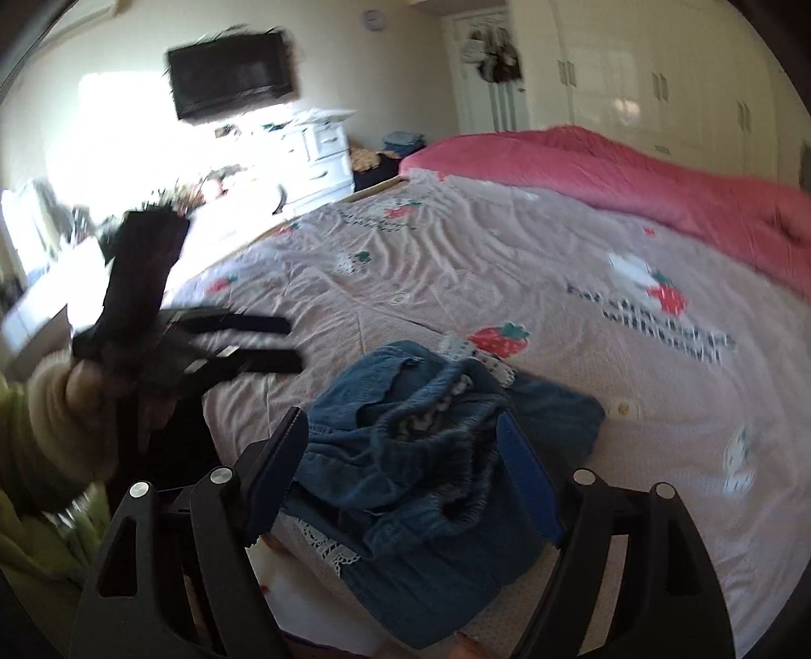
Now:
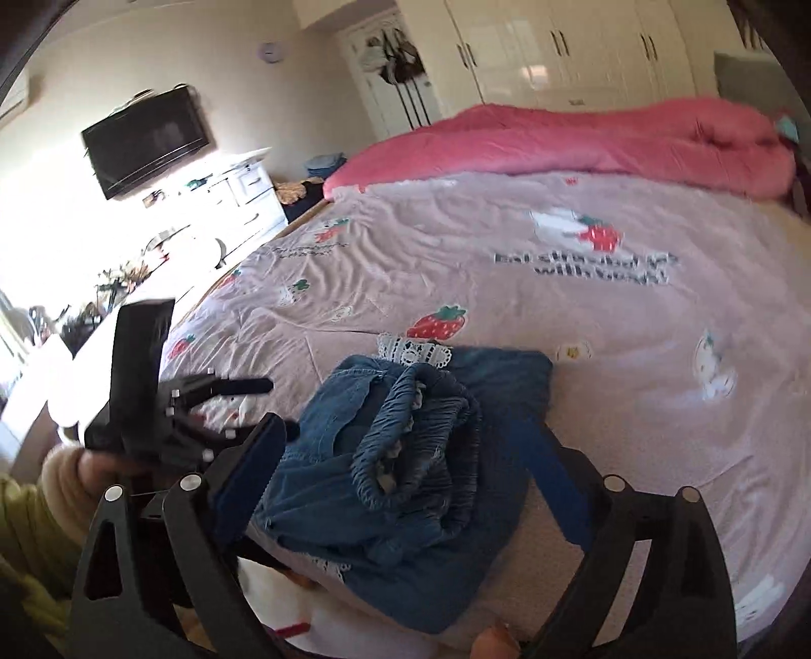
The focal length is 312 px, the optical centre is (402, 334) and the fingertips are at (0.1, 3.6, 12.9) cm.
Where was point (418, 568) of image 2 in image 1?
[425, 581]
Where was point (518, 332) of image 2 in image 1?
[578, 373]
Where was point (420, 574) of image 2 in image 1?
[426, 588]
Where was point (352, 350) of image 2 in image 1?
[404, 338]
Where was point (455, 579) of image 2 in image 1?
[459, 603]
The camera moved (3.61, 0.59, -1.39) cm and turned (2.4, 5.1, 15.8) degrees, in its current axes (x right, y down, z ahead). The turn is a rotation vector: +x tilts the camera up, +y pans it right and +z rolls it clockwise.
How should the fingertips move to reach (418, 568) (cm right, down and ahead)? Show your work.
Same point in image 1: (425, 581)
Lens distortion: too large to triangulate
Depth ≈ 15.4 cm
Right of the camera ≈ 1.0 cm
Down from the camera ≈ 14.7 cm
Offset = (right, down, depth) − fingertips = (1.0, 14.7, 15.4) − (0.1, 3.6, 12.9) = (0.9, 11.1, 2.5) cm
Would closing now pinch that exact spot? no
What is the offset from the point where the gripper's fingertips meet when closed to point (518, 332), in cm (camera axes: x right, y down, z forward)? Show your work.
Same point in image 1: (578, 373)
Lens distortion: too large to triangulate
Depth ≈ 29.6 cm
Right of the camera ≈ 11.6 cm
Down from the camera ≈ -0.1 cm
Offset = (right, down, depth) − fingertips = (11.6, -0.1, 29.6) − (0.1, 3.6, 12.9) = (11.5, -3.7, 16.7) cm
Would closing now pinch that exact spot? no
